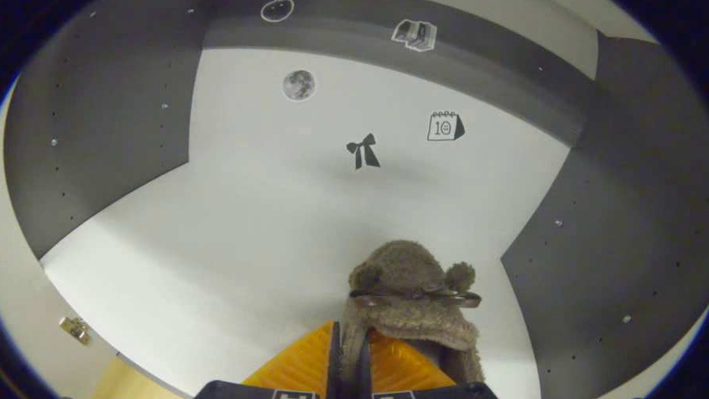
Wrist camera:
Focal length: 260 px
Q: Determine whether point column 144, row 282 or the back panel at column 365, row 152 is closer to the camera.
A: Should be point column 144, row 282.
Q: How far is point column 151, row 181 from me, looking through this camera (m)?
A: Roughly 0.252 m.
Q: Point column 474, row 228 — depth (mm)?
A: It's roughly 296 mm from the lens.
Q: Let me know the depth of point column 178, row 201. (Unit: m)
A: 0.251 m.
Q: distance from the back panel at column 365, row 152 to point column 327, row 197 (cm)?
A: Roughly 8.2 cm.
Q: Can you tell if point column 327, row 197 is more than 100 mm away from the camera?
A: Yes
